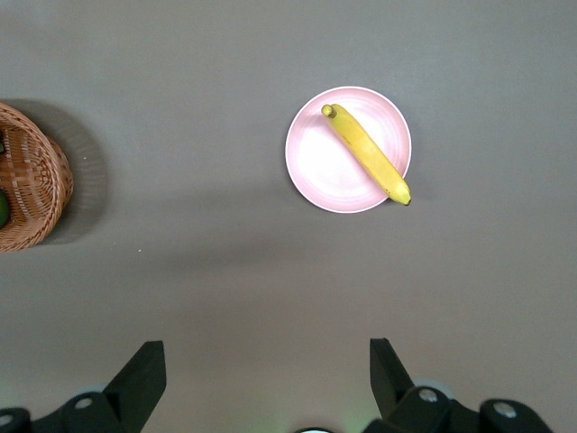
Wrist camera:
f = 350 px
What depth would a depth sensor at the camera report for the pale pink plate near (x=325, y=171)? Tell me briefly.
The pale pink plate near (x=325, y=171) sits about 22.5 inches away.

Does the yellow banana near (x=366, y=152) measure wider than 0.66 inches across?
yes

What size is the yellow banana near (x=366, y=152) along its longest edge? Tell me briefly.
My estimate is 7.6 inches.

